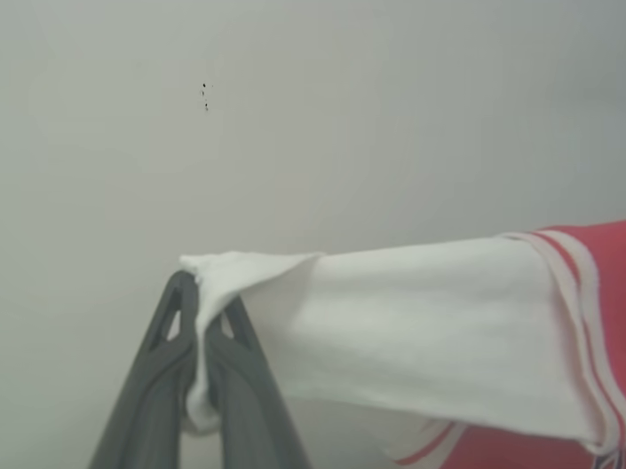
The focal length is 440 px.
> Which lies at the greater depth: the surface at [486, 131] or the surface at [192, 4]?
The surface at [486, 131]
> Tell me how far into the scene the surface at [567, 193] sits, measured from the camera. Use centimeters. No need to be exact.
84 cm
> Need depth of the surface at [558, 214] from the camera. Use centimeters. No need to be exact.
83 cm
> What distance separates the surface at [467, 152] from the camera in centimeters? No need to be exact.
74 cm
